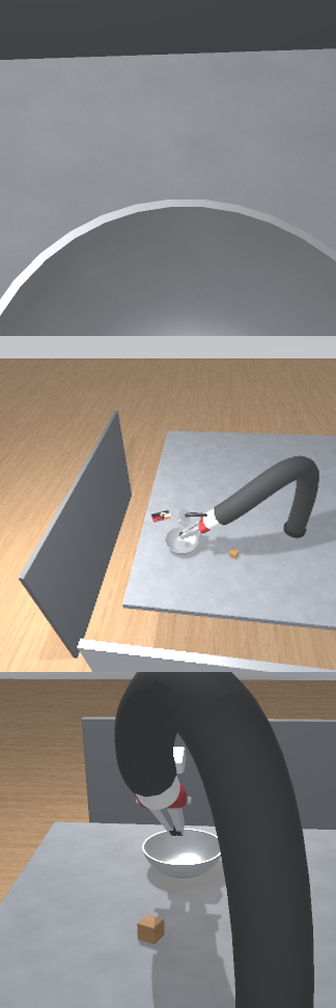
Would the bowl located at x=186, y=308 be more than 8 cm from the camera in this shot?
yep
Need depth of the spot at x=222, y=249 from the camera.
17.6 cm
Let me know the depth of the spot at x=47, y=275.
15.2 cm
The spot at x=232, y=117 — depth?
24.6 cm
